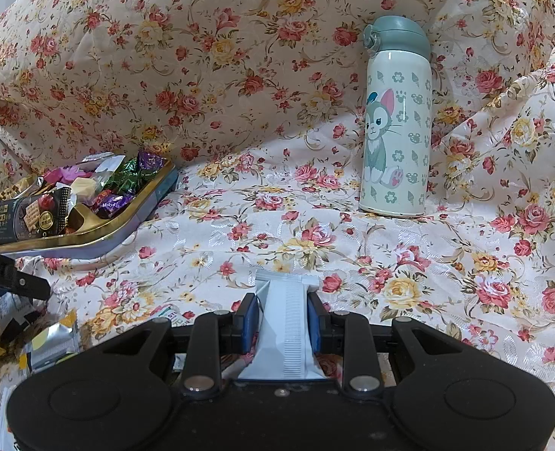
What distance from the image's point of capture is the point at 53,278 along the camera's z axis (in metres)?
0.20

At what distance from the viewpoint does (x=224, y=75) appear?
0.28m

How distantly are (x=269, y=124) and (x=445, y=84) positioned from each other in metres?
0.21

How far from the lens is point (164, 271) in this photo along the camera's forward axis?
8.01 inches

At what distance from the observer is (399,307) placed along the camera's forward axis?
15.3 centimetres

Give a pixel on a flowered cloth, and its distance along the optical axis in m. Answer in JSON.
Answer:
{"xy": [277, 220], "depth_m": 0.238}

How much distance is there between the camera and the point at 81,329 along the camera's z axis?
15.8 cm

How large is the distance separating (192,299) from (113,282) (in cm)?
7.8

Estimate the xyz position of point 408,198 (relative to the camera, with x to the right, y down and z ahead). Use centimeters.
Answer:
(11.4, -2.4, 22.7)

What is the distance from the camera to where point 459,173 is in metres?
0.24

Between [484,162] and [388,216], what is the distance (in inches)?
4.33

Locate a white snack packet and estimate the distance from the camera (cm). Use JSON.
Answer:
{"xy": [287, 319], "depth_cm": 12.0}

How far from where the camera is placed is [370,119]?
23.4 centimetres

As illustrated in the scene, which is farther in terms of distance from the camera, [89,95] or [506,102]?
[89,95]

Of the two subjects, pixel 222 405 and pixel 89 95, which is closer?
pixel 222 405

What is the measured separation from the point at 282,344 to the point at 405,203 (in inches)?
6.97

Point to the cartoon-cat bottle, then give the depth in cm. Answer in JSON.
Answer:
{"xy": [395, 137], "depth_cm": 21.8}

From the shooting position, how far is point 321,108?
309 millimetres

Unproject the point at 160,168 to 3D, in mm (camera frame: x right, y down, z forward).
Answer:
(-141, -69, 316)

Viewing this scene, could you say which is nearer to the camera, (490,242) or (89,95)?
(490,242)
